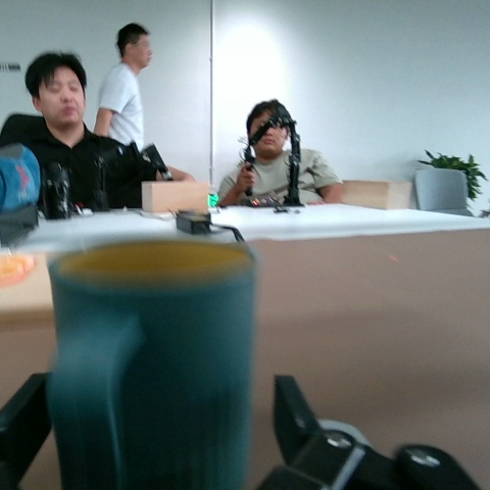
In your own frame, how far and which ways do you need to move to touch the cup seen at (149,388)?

To get to the cup seen at (149,388): 1 millimeter to the left, 24 millimeters up and 43 millimeters back.

